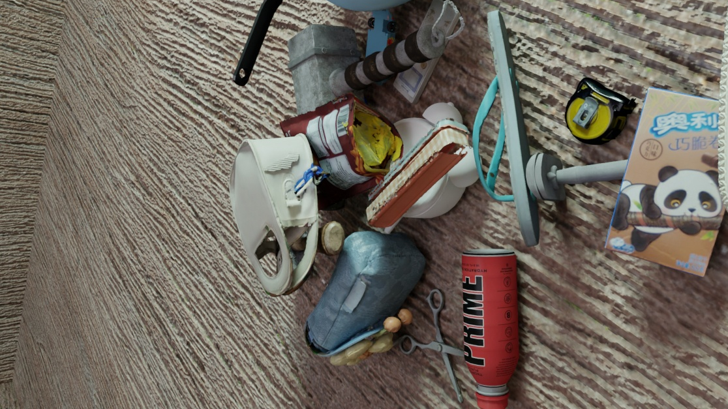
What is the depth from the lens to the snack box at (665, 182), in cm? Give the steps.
Opposite edges: (700, 97), (655, 262)
True size parallel to the image plane ≈ 15.2 cm
Size in pixels = sqrt((700 - 655)^2 + (262 - 97)^2) = 171 px
Focal length ≈ 600 px
Distance = focal length * true size / size in pixels = 600 * 15.2 / 171 = 53.3 cm
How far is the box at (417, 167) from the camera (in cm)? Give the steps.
Opposite edges: (367, 222), (464, 126)
True size parallel to the image plane ≈ 15.3 cm
Size in pixels = sqrt((464 - 367)^2 + (222 - 126)^2) = 136 px
Distance = focal length * true size / size in pixels = 600 * 15.3 / 136 = 67.5 cm
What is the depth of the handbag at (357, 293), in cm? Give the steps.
Opposite edges: (395, 233), (337, 355)
True size parallel to the image plane ≈ 18.0 cm
Size in pixels = sqrt((395 - 337)^2 + (355 - 233)^2) = 135 px
Distance = focal length * true size / size in pixels = 600 * 18.0 / 135 = 80.0 cm
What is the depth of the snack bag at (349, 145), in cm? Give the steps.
Opposite edges: (280, 124), (401, 156)
True size parallel to the image plane ≈ 16.2 cm
Size in pixels = sqrt((401 - 280)^2 + (156 - 124)^2) = 125 px
Distance = focal length * true size / size in pixels = 600 * 16.2 / 125 = 77.8 cm
